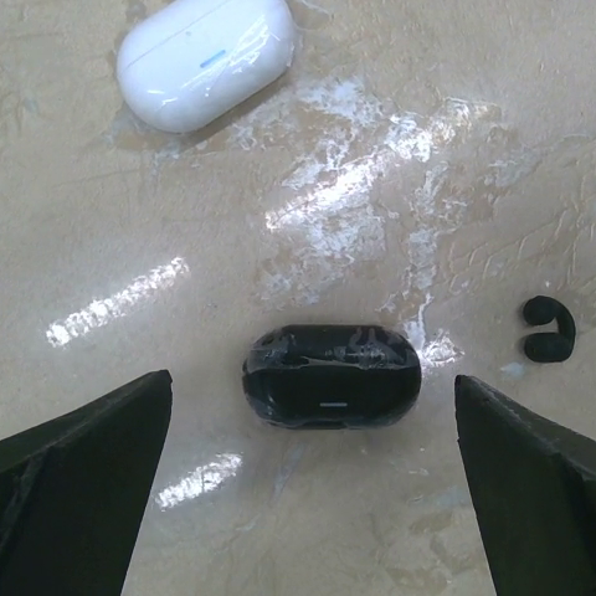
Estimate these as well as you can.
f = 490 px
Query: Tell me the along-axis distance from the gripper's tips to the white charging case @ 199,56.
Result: 3.6 in
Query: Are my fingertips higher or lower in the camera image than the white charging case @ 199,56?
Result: lower
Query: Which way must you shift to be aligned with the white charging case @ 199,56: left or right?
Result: left
